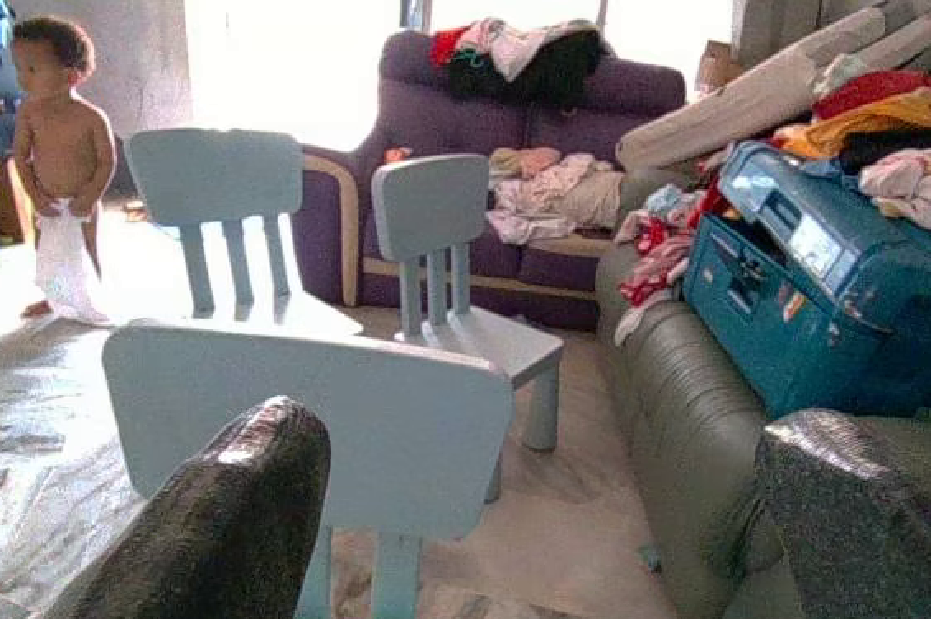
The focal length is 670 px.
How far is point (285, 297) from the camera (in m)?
1.348
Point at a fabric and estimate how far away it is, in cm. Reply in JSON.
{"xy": [66, 277], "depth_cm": 158.2}
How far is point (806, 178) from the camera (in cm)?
91.5
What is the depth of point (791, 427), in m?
0.096
